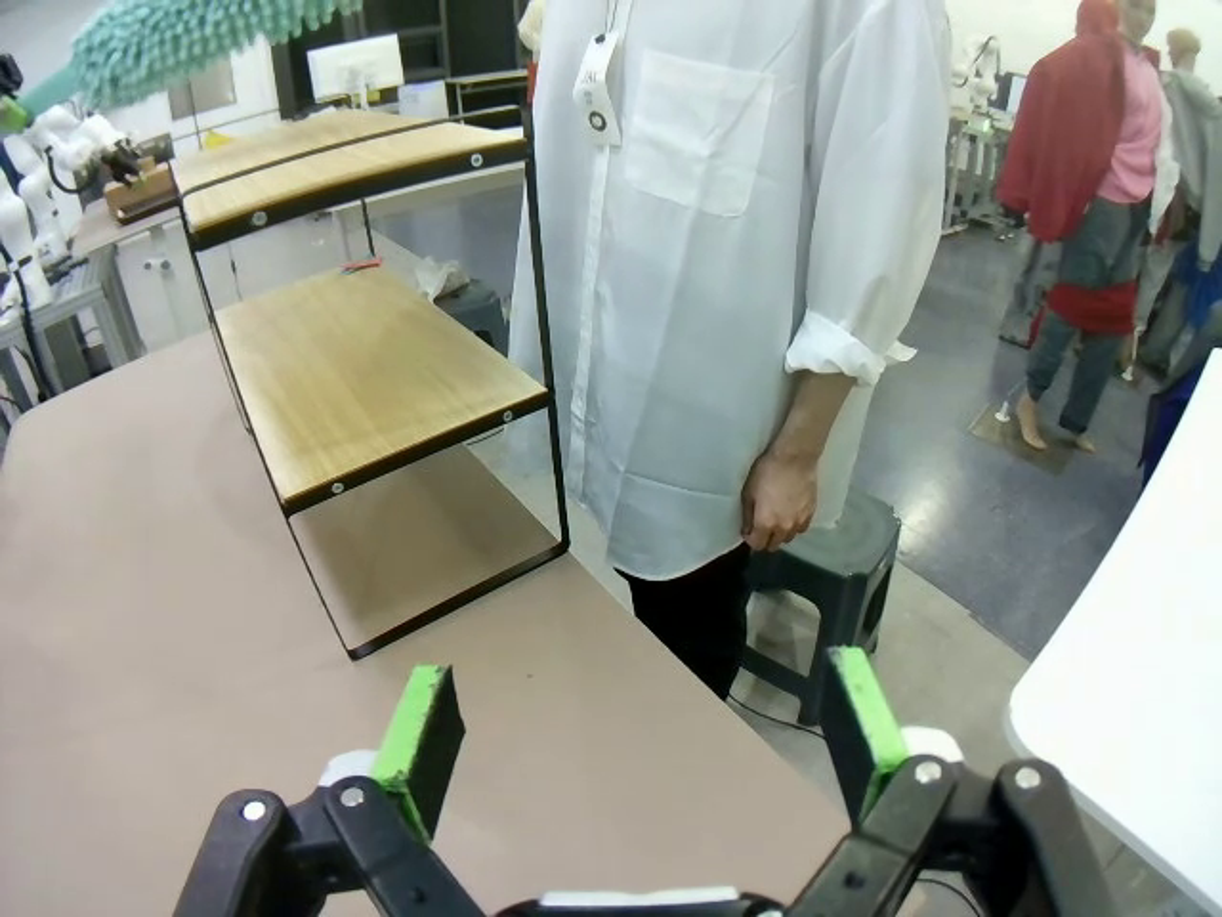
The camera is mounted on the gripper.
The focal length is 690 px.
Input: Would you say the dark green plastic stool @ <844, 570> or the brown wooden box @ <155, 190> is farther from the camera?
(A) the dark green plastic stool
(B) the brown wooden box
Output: B
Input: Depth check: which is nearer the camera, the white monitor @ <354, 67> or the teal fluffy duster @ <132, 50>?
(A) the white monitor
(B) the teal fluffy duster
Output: B
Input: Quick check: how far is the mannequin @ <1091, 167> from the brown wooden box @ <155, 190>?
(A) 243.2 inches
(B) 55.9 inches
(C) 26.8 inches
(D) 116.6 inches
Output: D
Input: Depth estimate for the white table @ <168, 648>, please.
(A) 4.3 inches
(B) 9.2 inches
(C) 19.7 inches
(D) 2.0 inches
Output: C
